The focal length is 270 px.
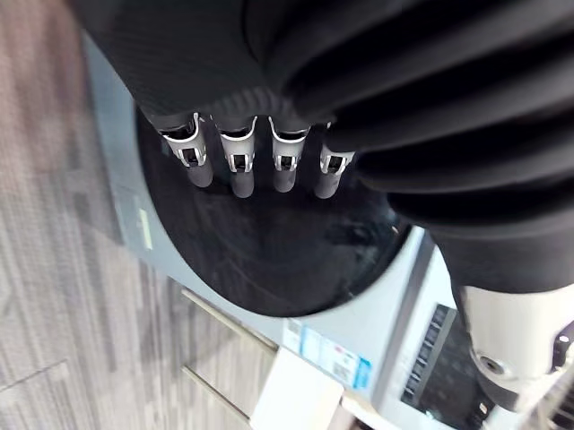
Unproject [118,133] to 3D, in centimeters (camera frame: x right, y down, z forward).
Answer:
(-39.0, -19.9, 60.5)

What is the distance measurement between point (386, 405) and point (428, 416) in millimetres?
57

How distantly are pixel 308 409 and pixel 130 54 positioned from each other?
87.0cm

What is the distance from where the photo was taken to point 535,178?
6.4 centimetres

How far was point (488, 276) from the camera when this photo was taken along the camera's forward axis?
0.097m

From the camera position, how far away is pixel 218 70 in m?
0.069

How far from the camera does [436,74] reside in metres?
0.056

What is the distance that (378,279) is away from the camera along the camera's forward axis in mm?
325

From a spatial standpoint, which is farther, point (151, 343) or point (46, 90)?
point (151, 343)

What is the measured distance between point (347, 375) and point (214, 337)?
0.792 metres

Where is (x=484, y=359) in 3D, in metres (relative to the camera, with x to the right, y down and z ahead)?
(0.091, 0.065, 0.130)

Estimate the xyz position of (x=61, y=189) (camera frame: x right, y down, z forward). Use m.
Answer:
(-0.476, -0.069, 0.554)

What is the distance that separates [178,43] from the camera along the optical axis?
62 millimetres

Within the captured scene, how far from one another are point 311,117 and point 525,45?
4.3 cm

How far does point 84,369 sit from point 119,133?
1.993ft

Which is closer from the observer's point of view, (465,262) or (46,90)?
(465,262)

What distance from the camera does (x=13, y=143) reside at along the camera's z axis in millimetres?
478

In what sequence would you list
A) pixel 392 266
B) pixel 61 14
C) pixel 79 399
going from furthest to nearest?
pixel 79 399 → pixel 61 14 → pixel 392 266

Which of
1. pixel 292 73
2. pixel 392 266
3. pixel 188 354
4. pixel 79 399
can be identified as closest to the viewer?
pixel 292 73

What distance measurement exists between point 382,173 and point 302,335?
16.11 inches

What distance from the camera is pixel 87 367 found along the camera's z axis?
70.6 centimetres

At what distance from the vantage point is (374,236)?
1.016ft
